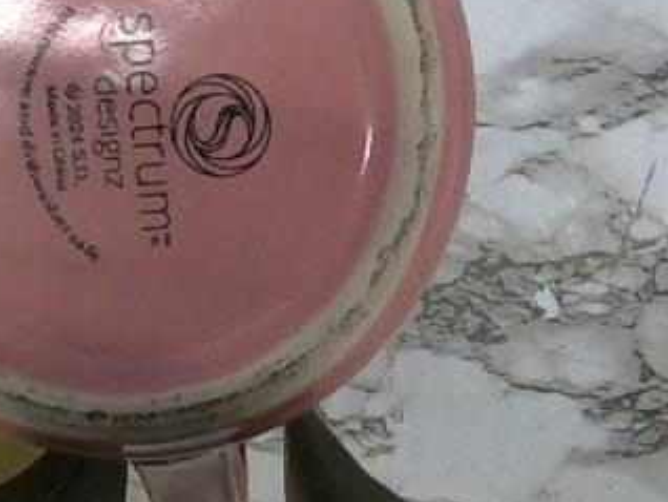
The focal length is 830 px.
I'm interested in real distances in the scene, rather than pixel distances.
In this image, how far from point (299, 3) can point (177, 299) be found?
0.038 metres

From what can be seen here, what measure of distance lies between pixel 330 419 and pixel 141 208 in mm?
135

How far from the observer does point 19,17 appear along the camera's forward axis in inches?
3.74

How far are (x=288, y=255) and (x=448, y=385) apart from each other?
135mm

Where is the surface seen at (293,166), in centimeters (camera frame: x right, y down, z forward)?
(-0.5, -1.0, 10.1)

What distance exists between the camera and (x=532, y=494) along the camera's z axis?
0.763 feet

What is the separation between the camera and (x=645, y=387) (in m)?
0.234

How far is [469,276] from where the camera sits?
0.733 ft

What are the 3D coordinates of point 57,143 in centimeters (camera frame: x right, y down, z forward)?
(-3.3, -1.3, 9.6)

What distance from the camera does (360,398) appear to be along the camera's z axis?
22.2 cm

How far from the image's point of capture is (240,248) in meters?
0.100

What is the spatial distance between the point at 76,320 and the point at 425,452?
0.489 ft

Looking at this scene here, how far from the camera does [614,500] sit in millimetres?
236

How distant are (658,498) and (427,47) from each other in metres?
0.183

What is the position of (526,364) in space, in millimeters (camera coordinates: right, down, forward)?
(52, 31, 228)

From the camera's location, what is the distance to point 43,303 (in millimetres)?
96

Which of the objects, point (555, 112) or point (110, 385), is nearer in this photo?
point (110, 385)

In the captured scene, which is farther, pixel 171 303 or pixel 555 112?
pixel 555 112

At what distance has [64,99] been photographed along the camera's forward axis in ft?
0.316

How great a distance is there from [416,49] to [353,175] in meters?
0.017
